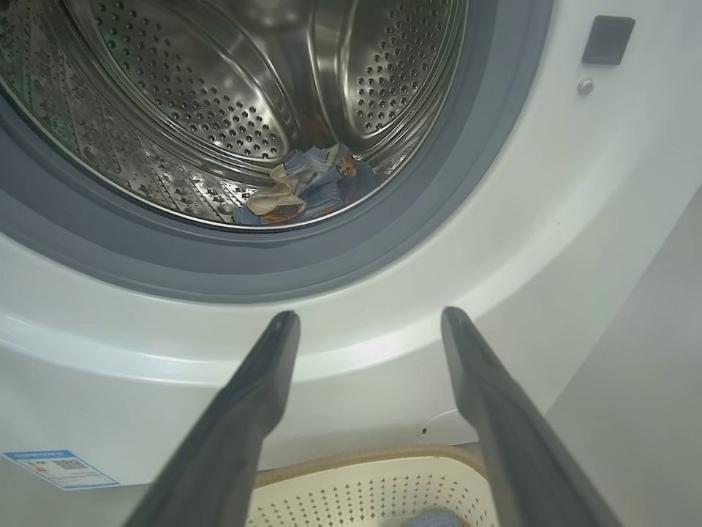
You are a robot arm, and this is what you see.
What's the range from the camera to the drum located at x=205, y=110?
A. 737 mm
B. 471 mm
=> B.
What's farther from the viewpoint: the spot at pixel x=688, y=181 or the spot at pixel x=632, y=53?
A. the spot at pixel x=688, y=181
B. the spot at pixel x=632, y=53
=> A.
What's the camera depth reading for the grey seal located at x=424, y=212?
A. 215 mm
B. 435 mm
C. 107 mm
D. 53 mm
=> A.
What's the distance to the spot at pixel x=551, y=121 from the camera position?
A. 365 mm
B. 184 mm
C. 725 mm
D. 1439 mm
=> B.
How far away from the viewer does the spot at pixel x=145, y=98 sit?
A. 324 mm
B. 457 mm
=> B.
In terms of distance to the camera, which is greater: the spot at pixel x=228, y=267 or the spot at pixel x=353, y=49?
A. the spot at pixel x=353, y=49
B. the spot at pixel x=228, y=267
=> A.
